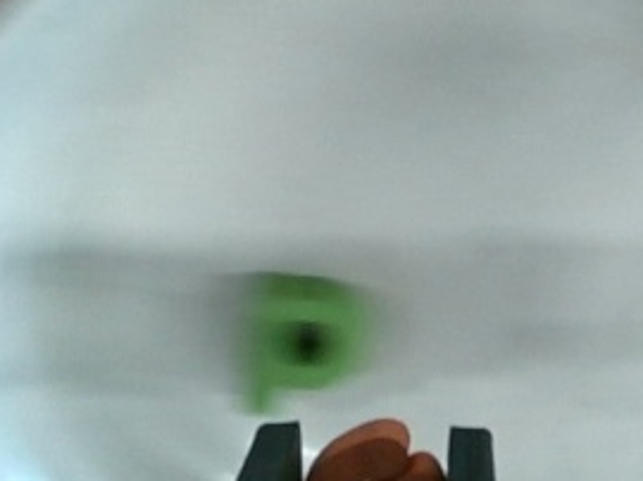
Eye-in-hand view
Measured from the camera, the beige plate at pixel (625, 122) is 17.1 centimeters away.
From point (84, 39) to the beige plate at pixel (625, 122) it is 10.0 centimeters.
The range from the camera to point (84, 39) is 16.2 centimeters.
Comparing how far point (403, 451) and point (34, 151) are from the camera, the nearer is point (403, 451).
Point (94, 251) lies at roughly 19.4 centimeters from the camera.
